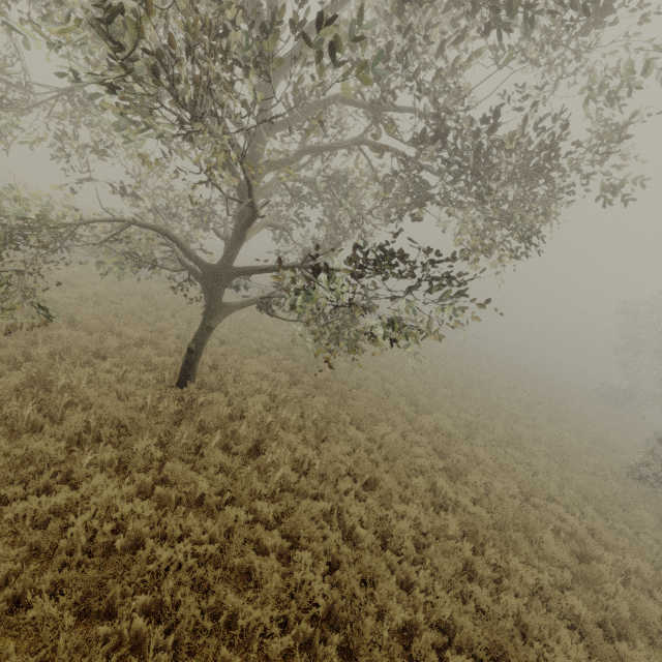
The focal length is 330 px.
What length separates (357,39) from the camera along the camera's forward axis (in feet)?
11.4

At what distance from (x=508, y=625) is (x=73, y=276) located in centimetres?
1875

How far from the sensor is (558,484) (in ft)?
40.0

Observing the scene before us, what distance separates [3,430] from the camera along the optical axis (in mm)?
6277

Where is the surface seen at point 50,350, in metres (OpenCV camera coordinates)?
(-7.57, 0.52, 8.92)

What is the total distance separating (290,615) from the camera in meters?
4.63

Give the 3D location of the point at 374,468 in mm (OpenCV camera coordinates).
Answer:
(1179, 3675, 8875)

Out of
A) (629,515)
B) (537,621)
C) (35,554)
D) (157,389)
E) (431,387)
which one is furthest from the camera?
(431,387)

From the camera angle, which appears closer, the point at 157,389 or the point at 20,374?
the point at 20,374

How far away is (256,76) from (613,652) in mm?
10874

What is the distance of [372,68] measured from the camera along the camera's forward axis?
3.58 meters

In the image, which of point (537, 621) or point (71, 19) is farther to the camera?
point (537, 621)

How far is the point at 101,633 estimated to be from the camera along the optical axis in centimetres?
388

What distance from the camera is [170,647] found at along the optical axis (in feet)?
12.9

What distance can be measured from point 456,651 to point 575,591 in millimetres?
3924

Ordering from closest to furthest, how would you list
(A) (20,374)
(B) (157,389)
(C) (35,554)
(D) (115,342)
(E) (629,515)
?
(C) (35,554) → (A) (20,374) → (B) (157,389) → (D) (115,342) → (E) (629,515)

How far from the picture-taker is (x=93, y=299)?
43.4ft

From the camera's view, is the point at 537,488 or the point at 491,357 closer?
the point at 537,488

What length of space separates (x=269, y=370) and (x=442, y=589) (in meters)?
8.09

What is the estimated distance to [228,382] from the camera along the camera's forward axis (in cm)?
1010

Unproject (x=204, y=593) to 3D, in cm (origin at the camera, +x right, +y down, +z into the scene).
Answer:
(-186, 384, 485)

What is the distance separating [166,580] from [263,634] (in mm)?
1561

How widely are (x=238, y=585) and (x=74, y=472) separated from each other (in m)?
3.42
